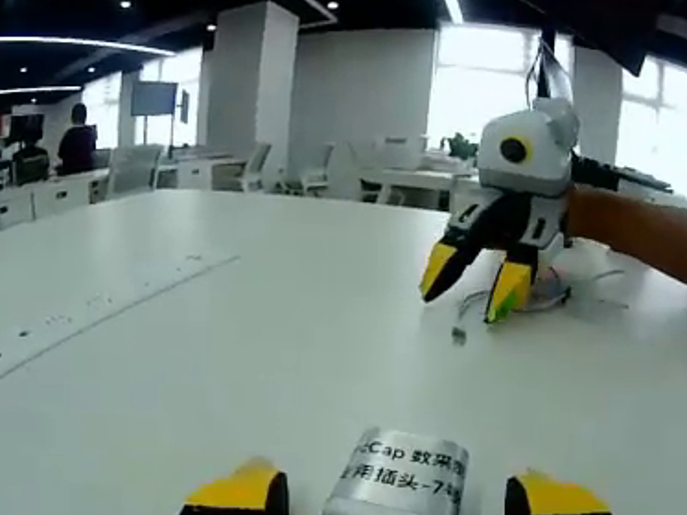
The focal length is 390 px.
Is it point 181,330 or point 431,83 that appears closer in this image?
point 181,330

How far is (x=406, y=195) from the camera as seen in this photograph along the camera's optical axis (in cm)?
259.8

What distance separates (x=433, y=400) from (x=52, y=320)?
0.30 m

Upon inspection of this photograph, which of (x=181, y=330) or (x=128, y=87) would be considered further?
(x=128, y=87)

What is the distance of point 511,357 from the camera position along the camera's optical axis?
0.758 feet

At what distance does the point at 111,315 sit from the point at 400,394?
232 mm

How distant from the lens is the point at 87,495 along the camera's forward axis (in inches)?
4.35

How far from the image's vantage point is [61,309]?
271mm

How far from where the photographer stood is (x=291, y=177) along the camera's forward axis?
546.7 cm

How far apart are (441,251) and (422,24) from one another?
519.3cm

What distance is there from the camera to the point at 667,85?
10.115 feet

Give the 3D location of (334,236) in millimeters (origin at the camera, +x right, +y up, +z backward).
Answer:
(-12, 28, -520)

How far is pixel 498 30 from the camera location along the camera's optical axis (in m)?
4.08

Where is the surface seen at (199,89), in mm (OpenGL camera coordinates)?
(-2383, 2755, -5620)

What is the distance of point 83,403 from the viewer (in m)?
0.17

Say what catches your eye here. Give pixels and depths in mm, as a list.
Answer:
- charger (393,499): 89 mm
- table (104,427): 151 mm

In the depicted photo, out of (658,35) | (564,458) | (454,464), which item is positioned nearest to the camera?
(454,464)

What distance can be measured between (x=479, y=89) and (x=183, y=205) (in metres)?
4.66
